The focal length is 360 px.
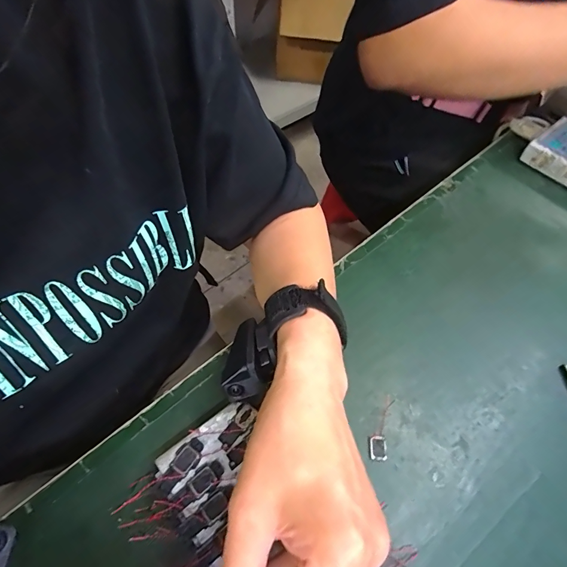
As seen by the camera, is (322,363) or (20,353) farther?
(20,353)

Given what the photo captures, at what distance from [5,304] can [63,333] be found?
0.134 ft

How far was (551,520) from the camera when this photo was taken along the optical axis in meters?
0.262

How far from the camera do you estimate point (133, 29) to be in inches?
7.69

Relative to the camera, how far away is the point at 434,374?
1.040 feet

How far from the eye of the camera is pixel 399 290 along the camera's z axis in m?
0.365

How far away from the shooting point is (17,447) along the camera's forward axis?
0.995ft

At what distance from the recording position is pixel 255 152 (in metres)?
0.289

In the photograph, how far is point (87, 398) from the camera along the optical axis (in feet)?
1.033

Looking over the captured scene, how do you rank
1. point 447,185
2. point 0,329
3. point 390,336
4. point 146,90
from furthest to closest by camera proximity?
point 447,185, point 390,336, point 0,329, point 146,90

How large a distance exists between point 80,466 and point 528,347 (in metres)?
0.390

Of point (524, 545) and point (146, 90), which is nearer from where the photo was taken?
point (146, 90)

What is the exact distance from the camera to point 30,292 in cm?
23.7

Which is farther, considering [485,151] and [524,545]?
[485,151]

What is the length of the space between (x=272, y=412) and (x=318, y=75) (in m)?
1.392

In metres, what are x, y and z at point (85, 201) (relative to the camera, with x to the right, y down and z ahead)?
(-0.123, -0.051, 0.224)

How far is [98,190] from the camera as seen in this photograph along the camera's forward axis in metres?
0.226

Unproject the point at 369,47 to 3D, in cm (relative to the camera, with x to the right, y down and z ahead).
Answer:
(10.4, -28.7, 43.9)

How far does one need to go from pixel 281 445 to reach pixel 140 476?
15.1 centimetres

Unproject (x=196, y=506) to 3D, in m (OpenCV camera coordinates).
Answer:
(-0.057, 0.146, 0.237)

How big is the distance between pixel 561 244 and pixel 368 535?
408 millimetres

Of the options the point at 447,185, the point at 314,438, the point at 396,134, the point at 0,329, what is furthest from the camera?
the point at 396,134
